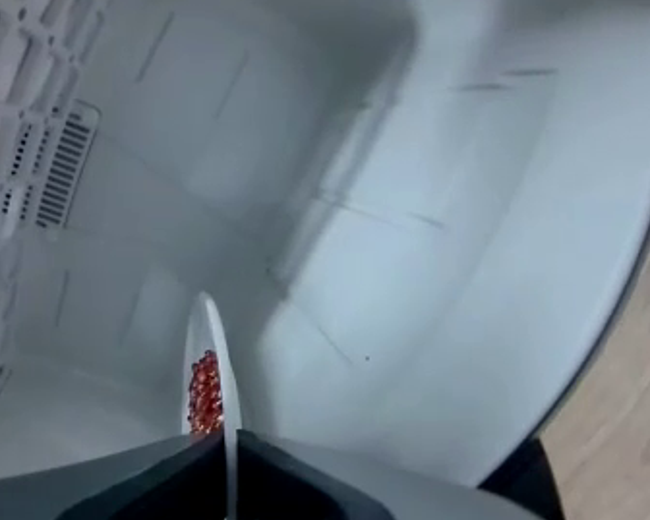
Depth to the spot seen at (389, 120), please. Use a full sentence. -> The spot seen at (389, 120) appears at a camera distance of 155 millimetres.
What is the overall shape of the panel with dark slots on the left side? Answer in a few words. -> A rounded rectangle
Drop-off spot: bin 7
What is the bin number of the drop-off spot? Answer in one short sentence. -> The drop-off spot is bin 7.
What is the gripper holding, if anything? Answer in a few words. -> A white dish with small red pieces
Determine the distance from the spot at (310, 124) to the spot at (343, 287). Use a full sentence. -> The real-world distance between the spot at (310, 124) and the spot at (343, 287) is approximately 136 millimetres.
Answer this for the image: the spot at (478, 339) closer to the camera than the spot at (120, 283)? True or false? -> true
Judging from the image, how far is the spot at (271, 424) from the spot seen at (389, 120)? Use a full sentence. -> The distance from the spot at (271, 424) to the spot seen at (389, 120) is 168 millimetres.
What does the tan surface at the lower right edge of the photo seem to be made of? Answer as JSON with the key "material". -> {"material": "wood"}
